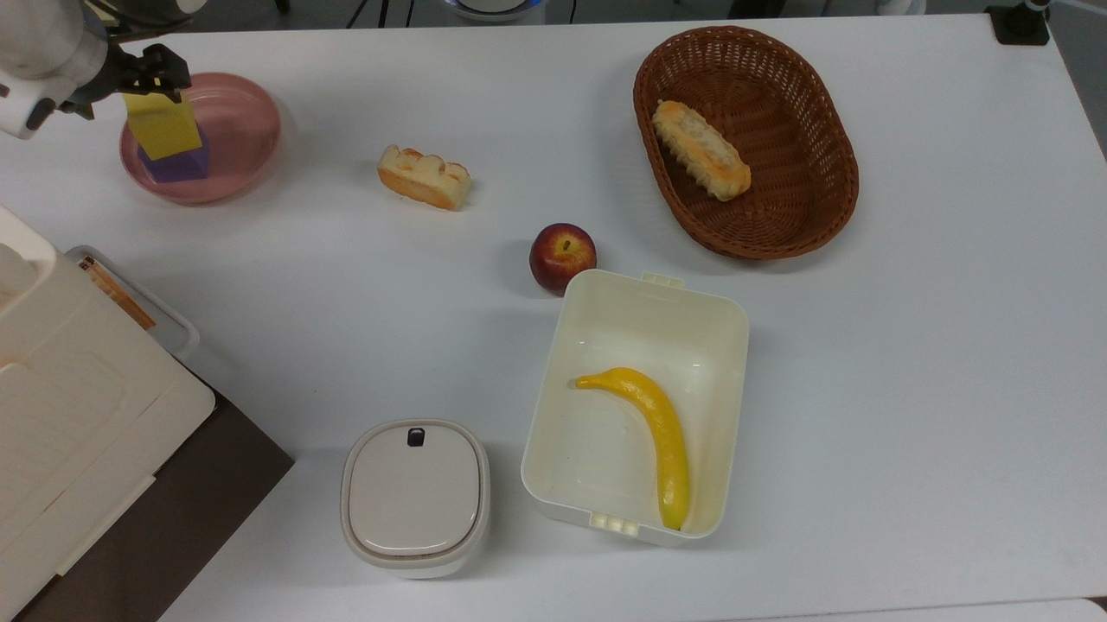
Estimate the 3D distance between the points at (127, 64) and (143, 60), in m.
0.017
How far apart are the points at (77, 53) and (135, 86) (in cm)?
13.6
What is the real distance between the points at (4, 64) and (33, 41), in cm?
4.8
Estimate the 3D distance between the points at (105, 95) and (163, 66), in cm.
6.1
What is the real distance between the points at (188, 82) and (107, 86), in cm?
9.3
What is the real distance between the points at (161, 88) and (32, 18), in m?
0.229
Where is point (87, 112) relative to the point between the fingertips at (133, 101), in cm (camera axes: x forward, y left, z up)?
-1.9, 3.8, -1.7
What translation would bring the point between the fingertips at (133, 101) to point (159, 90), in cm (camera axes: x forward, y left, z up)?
-4.5, -5.1, -0.1
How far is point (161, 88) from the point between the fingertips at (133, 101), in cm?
7.1
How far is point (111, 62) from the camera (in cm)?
70.2
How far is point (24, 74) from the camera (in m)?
0.624
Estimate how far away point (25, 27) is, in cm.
56.5
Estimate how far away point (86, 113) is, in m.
0.818
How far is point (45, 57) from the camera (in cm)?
61.3
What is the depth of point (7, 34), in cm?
55.8
